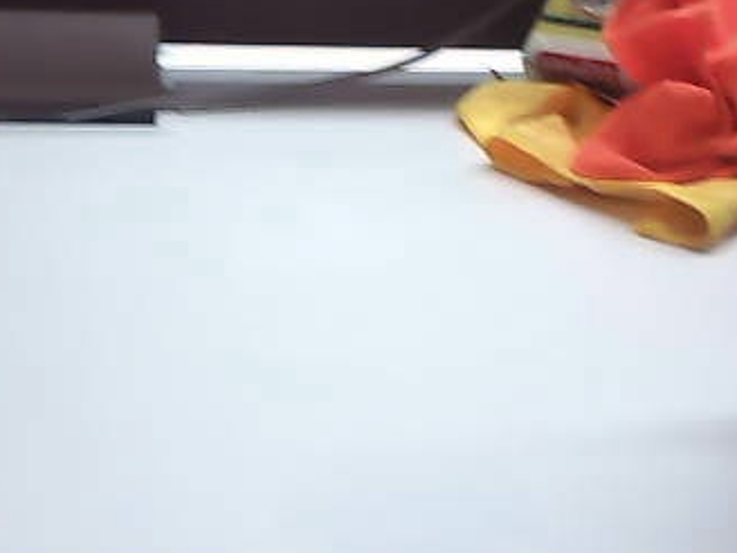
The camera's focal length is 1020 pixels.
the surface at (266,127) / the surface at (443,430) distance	359 millimeters
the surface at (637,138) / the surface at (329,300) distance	256 millimeters
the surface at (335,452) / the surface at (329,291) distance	129 millimeters
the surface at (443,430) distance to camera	404 millimeters
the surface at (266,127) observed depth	707 millimeters
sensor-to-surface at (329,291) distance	501 millimeters
